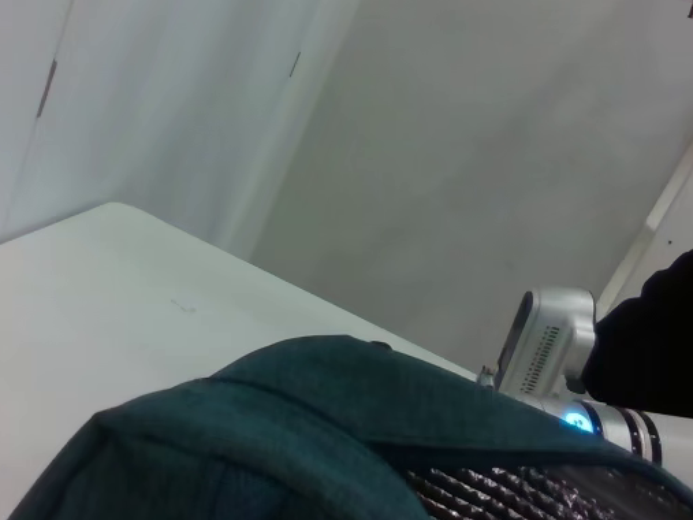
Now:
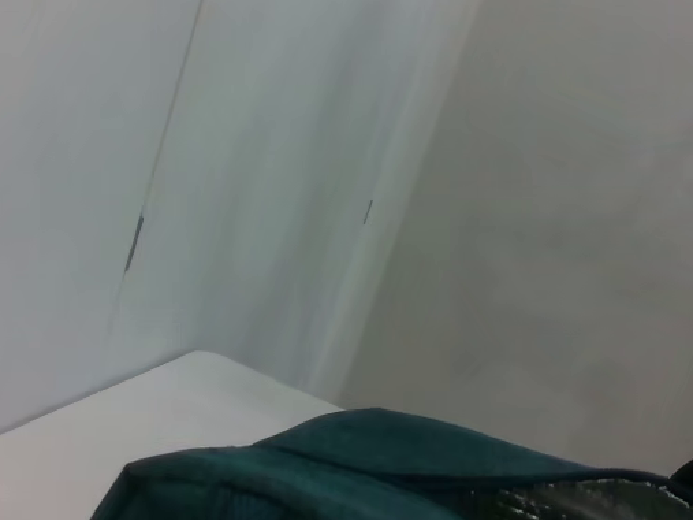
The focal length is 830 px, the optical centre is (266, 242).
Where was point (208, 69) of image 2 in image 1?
out of view
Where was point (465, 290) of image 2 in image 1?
[383, 150]
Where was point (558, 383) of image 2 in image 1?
[461, 244]
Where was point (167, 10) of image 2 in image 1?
out of view
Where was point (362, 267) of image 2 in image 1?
[284, 121]
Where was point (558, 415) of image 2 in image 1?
[457, 273]
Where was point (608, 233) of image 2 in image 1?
[527, 101]
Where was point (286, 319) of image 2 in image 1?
[204, 171]
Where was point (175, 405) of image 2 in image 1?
[86, 257]
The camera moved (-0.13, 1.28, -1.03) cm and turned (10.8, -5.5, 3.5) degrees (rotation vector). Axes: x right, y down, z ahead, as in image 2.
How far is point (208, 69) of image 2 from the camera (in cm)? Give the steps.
Same point in image 1: out of view, so can't triangulate
Estimated depth ≈ 60.6 cm
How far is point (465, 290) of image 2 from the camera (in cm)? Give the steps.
Same point in image 1: (383, 150)
Lens distortion: small
With the camera's turn undone = (383, 150) rotated by (-10.8, 5.5, -3.5) degrees = (464, 297)
Shift in y = 297 - 290 = 7 px, too small to triangulate
Estimated depth ≈ 154.1 cm
